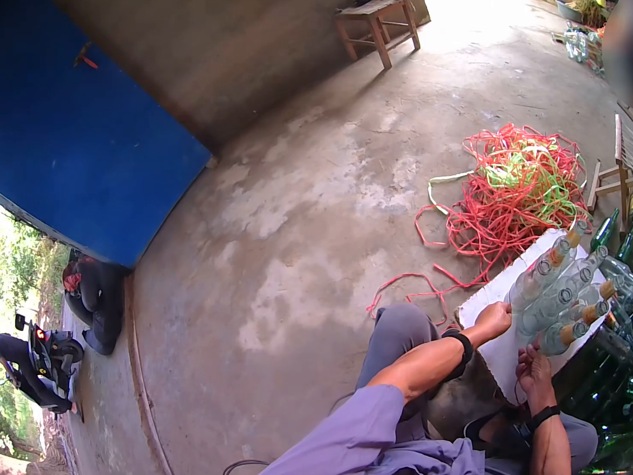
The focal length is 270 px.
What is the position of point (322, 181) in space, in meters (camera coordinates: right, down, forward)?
(0.032, -0.277, 1.297)

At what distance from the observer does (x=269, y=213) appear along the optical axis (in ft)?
4.42

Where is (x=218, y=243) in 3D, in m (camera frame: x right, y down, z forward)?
(-0.547, 0.030, 1.413)

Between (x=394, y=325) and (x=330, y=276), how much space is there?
2.055ft

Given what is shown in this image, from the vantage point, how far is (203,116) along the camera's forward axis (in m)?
1.73

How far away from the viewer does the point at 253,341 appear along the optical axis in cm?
105.6

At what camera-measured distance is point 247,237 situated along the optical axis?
4.379 ft

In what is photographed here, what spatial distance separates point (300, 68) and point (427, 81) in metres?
0.94

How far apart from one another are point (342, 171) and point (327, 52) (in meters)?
1.13

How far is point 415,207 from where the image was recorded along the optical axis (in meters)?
1.01

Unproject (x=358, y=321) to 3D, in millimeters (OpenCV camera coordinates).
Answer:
(151, 299, 912)

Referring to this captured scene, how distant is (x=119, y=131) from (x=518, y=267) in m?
2.15

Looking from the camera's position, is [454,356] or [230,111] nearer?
[454,356]

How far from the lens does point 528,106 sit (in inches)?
37.75

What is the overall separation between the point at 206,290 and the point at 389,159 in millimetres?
1125

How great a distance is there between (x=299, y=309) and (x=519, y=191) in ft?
3.20

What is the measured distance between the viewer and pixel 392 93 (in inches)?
55.16

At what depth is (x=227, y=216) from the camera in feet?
4.82

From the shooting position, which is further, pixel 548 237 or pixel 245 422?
pixel 245 422

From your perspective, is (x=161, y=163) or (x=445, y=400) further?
(x=161, y=163)

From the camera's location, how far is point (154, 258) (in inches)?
65.87

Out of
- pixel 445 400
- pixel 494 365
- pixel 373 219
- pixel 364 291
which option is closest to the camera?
pixel 494 365

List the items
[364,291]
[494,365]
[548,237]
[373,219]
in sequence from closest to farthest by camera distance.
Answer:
[494,365] < [548,237] < [364,291] < [373,219]
